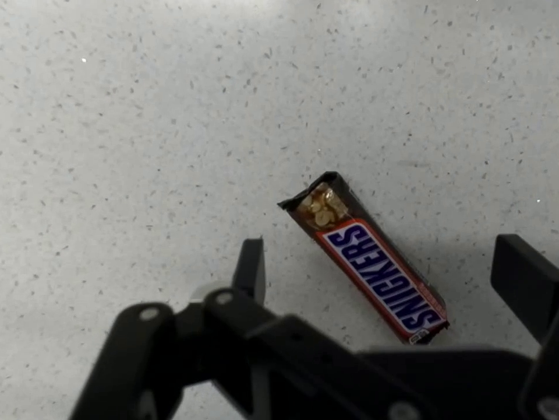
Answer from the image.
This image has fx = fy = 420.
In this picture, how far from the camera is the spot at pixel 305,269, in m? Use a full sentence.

The distance from the camera to the spot at pixel 305,269 is 0.249 meters.

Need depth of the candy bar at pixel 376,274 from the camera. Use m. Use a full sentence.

Along the camera's viewing axis, the candy bar at pixel 376,274 is 0.226 meters out.

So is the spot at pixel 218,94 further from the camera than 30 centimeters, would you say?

no

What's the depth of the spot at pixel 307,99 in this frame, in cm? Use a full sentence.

Seen from the camera, the spot at pixel 307,99 lies at a depth of 23.0 centimeters.

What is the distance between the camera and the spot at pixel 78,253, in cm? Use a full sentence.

The spot at pixel 78,253 sits 25.5 centimeters from the camera.

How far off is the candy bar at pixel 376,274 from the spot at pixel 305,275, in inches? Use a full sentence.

The real-world distance between the spot at pixel 305,275 and the candy bar at pixel 376,274 is approximately 1.7 inches.

